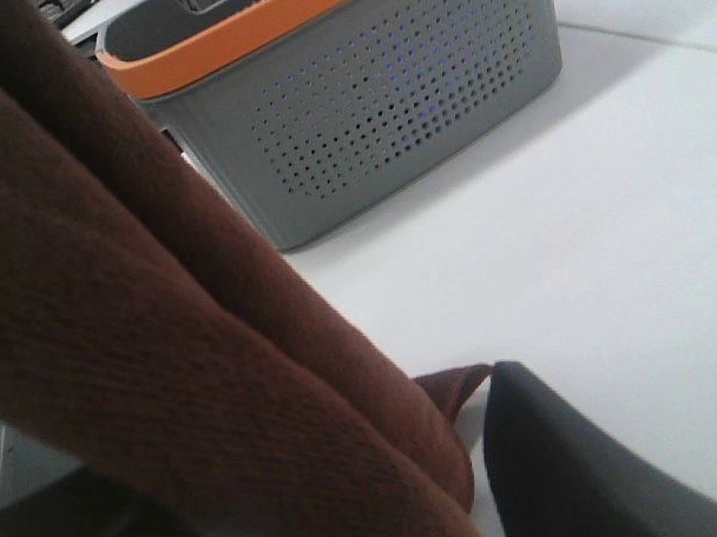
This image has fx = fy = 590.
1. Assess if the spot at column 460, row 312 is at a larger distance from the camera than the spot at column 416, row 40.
No
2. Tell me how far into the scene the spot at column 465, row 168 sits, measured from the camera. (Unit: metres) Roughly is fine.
~0.36 meters
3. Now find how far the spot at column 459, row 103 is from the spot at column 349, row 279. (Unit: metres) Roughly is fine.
~0.13 meters
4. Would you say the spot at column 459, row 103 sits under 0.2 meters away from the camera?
No
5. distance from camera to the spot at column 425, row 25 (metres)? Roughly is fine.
~0.32 meters
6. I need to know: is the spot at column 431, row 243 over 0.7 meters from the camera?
No
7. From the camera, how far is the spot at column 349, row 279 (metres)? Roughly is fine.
~0.33 meters
